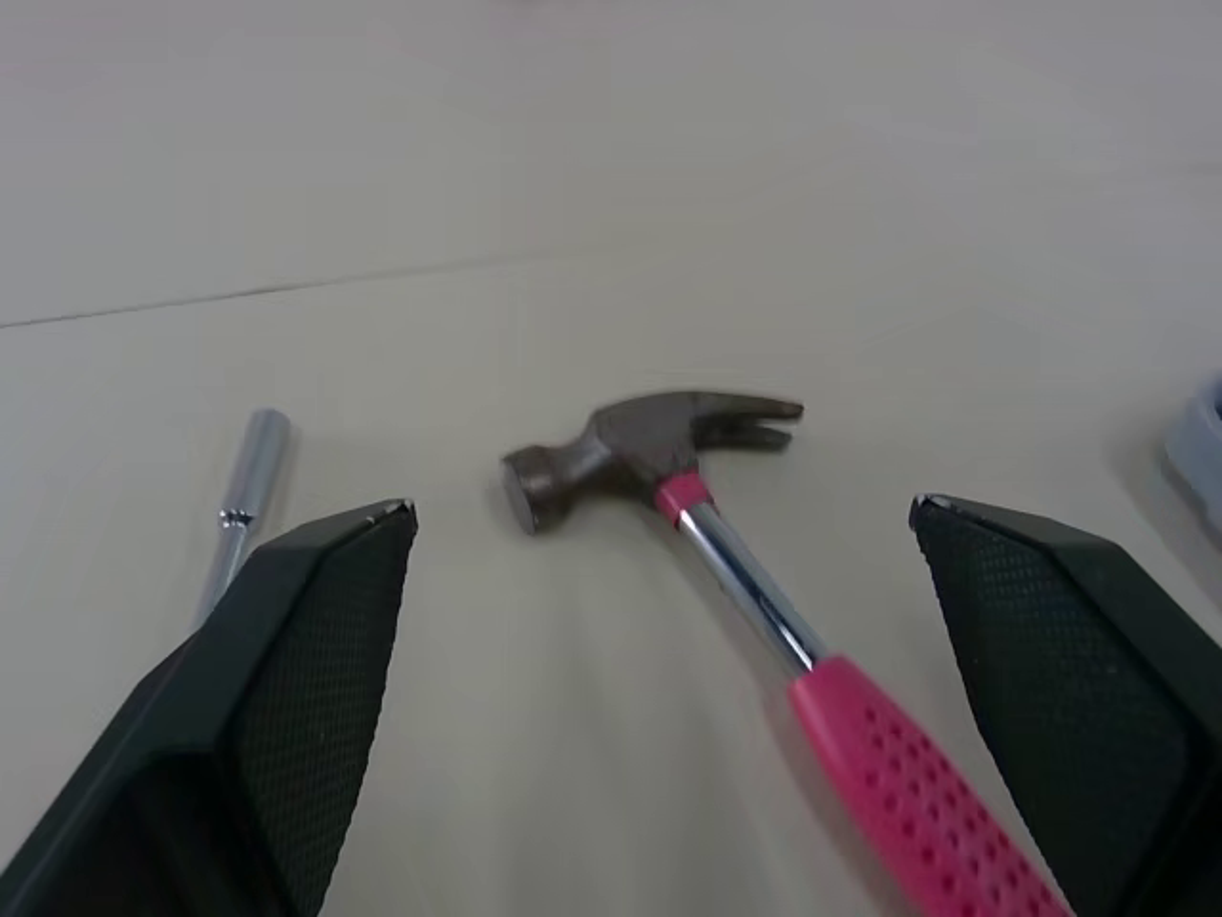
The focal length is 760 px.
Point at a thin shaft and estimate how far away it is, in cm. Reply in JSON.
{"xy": [736, 568], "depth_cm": 15.9}
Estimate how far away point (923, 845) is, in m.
0.13
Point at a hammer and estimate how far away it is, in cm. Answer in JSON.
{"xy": [927, 826], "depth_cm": 12.8}
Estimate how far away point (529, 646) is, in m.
0.15
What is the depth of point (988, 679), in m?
0.08
